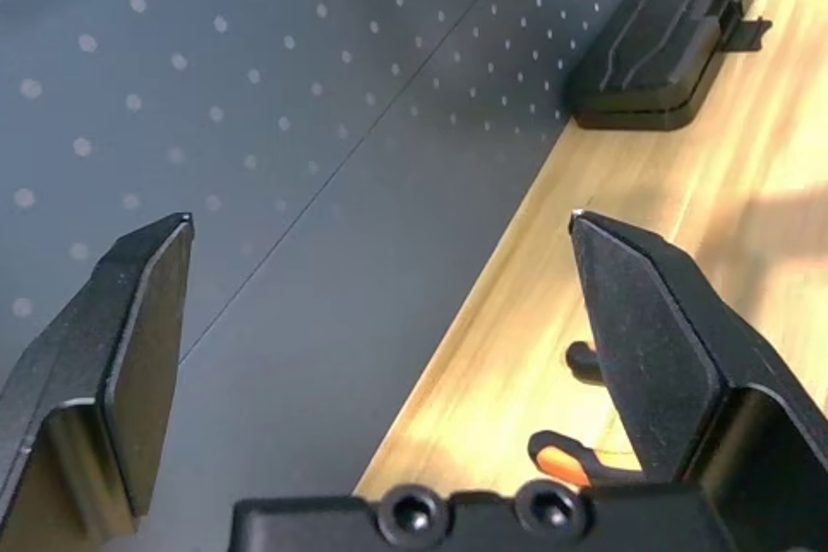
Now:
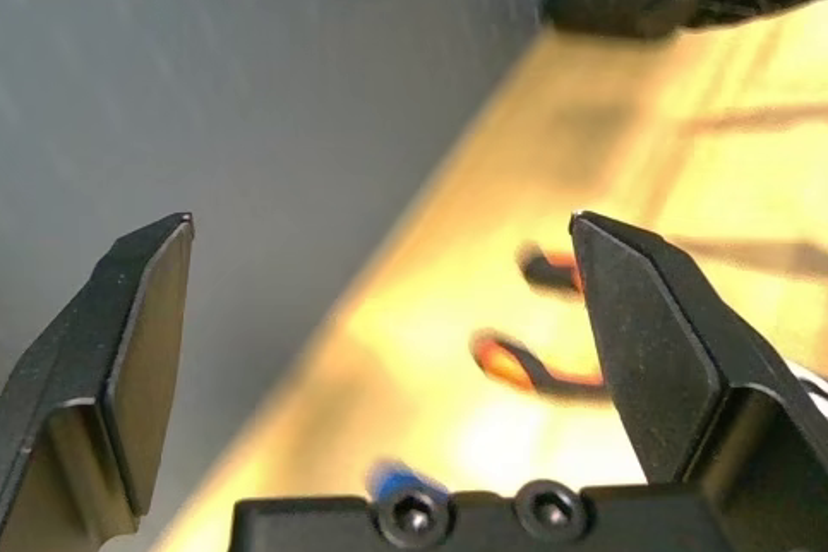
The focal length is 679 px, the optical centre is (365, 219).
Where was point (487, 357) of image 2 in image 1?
[541, 452]
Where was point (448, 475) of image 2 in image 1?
out of view
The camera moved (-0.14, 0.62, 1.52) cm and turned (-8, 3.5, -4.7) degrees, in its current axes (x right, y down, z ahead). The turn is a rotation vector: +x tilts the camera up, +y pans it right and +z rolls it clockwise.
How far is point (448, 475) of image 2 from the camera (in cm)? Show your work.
Match in image 1: out of view, so can't triangulate
Estimated depth ≈ 27.3 cm
